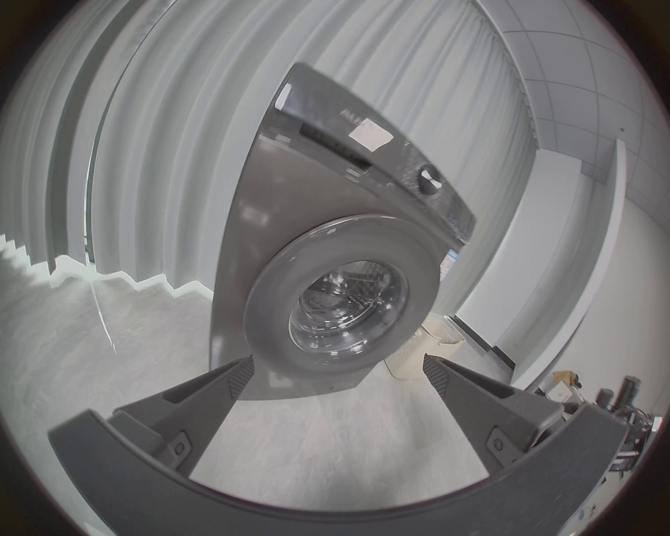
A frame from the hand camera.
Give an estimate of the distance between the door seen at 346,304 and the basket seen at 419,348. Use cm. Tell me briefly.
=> Looks like 53.9 cm.
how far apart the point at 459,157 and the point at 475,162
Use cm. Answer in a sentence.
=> I get 25.5 cm.
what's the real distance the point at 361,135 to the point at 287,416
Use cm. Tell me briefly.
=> Estimated: 79.4 cm.
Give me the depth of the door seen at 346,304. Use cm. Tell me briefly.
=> Roughly 56.3 cm.
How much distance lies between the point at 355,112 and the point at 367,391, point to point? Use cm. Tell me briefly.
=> Estimated: 98.2 cm.
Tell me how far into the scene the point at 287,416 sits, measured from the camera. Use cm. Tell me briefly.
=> Looks like 50.9 cm.
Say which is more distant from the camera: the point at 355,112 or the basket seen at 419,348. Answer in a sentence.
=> The basket seen at 419,348 sits farther back.
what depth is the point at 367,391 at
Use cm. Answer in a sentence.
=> It's about 74.9 cm away.
